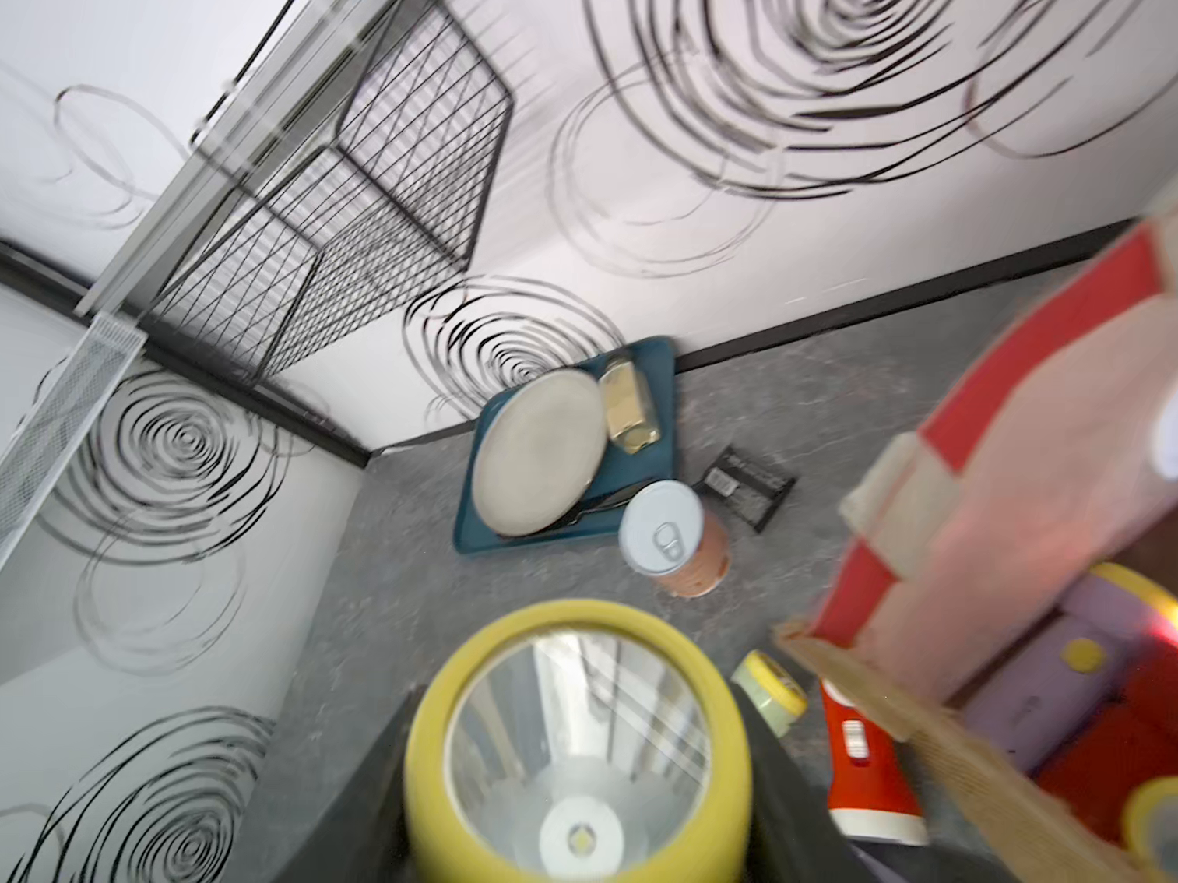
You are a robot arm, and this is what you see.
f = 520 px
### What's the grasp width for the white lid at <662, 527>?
7.0 cm

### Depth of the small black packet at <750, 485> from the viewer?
45.0 cm

